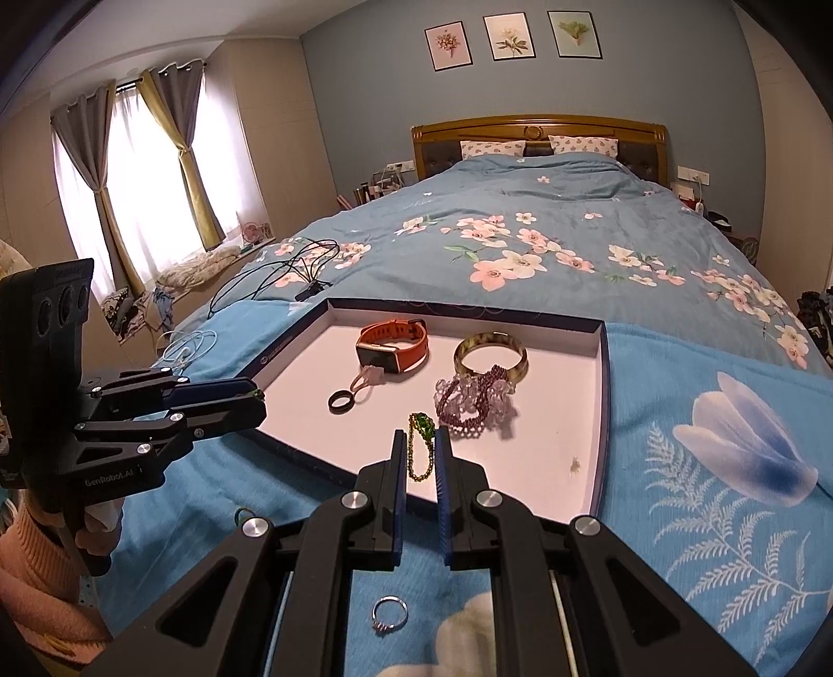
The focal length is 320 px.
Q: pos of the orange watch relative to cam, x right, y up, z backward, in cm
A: [-3.7, 0.8, -26.8]
